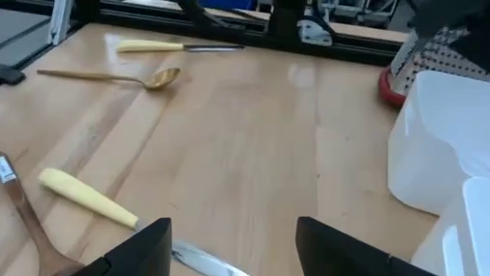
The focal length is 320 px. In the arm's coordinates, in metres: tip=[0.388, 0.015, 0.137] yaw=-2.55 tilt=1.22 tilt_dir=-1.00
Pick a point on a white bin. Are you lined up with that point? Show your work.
White bin: at (449, 114)
Where the gripper would land, going straight down: below the image
Offset right in the image ≈ 0.272 m
Offset up in the image ≈ 0.240 m
Image right, in the arm's axes = (cos(yaw), sin(yaw)) = (cos(-2.55), sin(-2.55)) = (-0.830, -0.558)
Image up, in the arm's axes = (-sin(yaw), cos(yaw)) = (0.558, -0.830)
Move = offset right × image right + offset up × image up = 0.272 × (-0.830, -0.558) + 0.240 × (0.558, -0.830) = (-0.092, -0.351) m
Goal = tip + move = (0.388, 0.015) + (-0.092, -0.351) = (0.296, -0.336) m
Distance to move = √((-0.092)² + (-0.351)²) = 0.363 m
Lined up (within 0.02 m)? 0.363 ≥ 0.02, so no
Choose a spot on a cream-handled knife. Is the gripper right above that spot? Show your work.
Cream-handled knife: at (58, 180)
Where the gripper would land, going straight down: below the image
Offset right in the image ≈ -0.137 m
Offset up in the image ≈ 0.145 m
Image right, in the arm's axes = (cos(yaw), sin(yaw)) = (cos(-2.55), sin(-2.55)) = (-0.830, -0.558)
Image up, in the arm's axes = (-sin(yaw), cos(yaw)) = (0.558, -0.830)
Move = offset right × image right + offset up × image up = -0.137 × (-0.830, -0.558) + 0.145 × (0.558, -0.830) = (0.195, -0.044) m
Goal = tip + move = (0.388, 0.015) + (0.195, -0.044) = (0.583, -0.029) m
Distance to move = √(0.195² + (-0.044)²) = 0.200 m
Lined up (within 0.02 m)? 0.200 ≥ 0.02, so no
